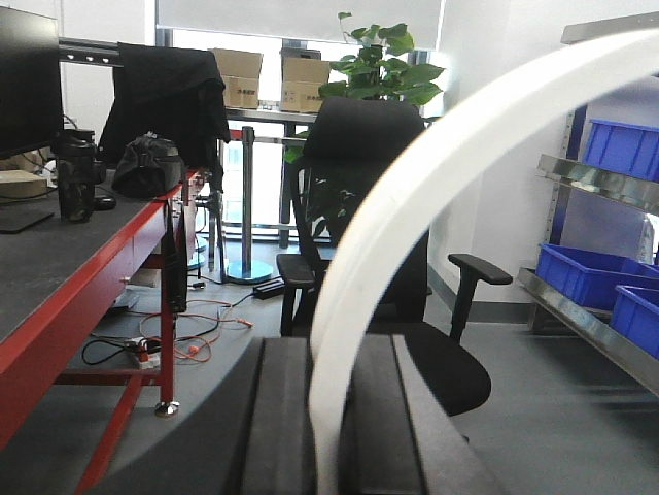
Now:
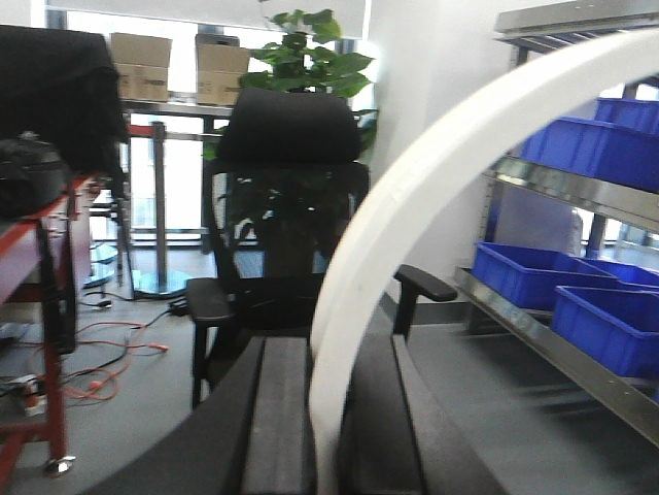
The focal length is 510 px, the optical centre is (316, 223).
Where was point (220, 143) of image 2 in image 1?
[305, 145]
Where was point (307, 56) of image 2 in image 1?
[382, 67]
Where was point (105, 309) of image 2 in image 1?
[199, 290]
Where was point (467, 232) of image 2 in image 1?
[533, 234]
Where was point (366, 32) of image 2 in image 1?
[438, 44]
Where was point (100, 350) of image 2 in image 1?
[196, 322]
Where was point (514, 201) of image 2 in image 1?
[580, 206]
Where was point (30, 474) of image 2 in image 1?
[145, 413]
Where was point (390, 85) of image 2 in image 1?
[460, 93]
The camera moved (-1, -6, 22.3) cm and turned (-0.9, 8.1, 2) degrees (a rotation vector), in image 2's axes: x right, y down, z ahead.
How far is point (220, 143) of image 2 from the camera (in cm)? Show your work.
Match in image 1: (305, 145)
Lens distortion: small
Corrected for the turn = (305, 145) rotated by (0.9, -8.1, -2) degrees = (229, 137)
Parallax in x = 229 − 220 = 9 px, too small to triangulate
Depth by eye ≈ 138.1 cm
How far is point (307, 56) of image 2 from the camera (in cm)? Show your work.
Match in image 1: (382, 67)
Lens distortion: small
Corrected for the turn = (382, 67) rotated by (0.9, -8.1, -2) degrees = (304, 58)
Parallax in x = 304 − 307 = -3 px, too small to triangulate
Depth by eye ≈ 254.6 cm
